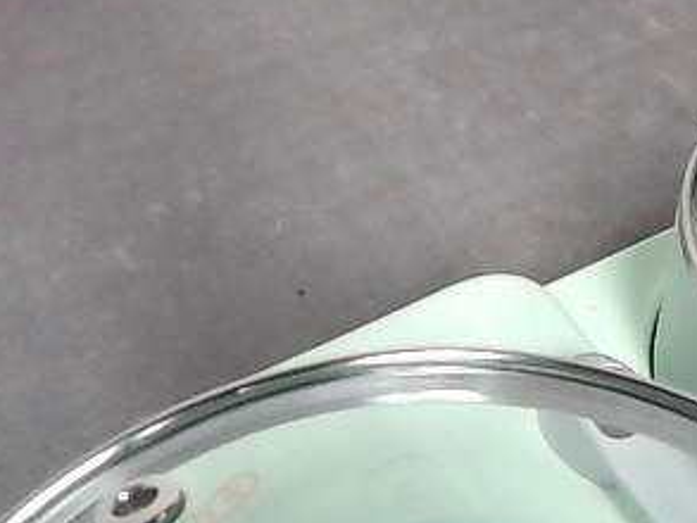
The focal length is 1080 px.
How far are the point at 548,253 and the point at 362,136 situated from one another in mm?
118

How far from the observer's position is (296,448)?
17.2 centimetres

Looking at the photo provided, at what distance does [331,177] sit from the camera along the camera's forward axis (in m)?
0.541

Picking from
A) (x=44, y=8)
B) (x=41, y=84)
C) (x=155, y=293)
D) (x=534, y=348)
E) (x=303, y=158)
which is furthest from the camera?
(x=44, y=8)

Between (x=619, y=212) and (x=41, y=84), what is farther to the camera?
(x=41, y=84)

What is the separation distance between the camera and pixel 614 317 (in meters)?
0.434

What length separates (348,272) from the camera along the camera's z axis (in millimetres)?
505

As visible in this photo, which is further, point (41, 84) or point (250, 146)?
point (41, 84)

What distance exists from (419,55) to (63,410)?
0.862 ft

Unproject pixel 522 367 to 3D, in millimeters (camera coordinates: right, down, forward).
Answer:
(28, 17, 174)

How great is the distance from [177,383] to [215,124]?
0.155m

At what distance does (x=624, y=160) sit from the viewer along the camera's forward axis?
20.90 inches

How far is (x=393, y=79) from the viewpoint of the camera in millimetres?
579

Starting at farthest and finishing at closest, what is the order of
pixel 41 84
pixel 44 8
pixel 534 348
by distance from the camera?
pixel 44 8 → pixel 41 84 → pixel 534 348

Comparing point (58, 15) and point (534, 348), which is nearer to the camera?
point (534, 348)

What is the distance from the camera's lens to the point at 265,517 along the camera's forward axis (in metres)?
0.168

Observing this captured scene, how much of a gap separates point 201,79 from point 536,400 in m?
0.449

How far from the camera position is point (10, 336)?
1.640 ft

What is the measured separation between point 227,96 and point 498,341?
267mm

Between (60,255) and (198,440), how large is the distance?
375 mm

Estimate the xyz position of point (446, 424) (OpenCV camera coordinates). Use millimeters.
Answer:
(16, 27, 175)

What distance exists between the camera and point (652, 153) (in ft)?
1.746

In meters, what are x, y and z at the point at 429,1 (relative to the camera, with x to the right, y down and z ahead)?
(0.046, -0.144, 0.616)
